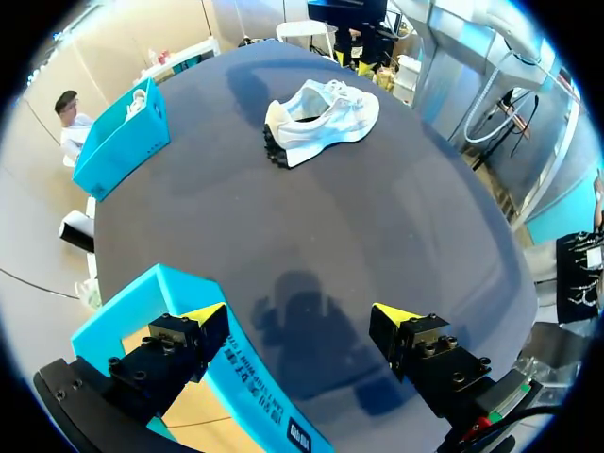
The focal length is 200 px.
What is the distance between the spot at pixel [200, 191] and the spot at pixel [196, 332], measured point to point, in m? Answer: 0.35 metres.
How far apart, point to point, are the spot at pixel [317, 233] and the spot at pixel [300, 164], in m? Answer: 0.14 metres.
Figure out whether the spot at pixel [329, 391] or the spot at pixel [200, 191] is nearer the camera. Answer: The spot at pixel [329, 391].
Find the distance between the spot at pixel [454, 183] and the spot at pixel [329, 391]. Answer in m. Answer: 0.49 metres.
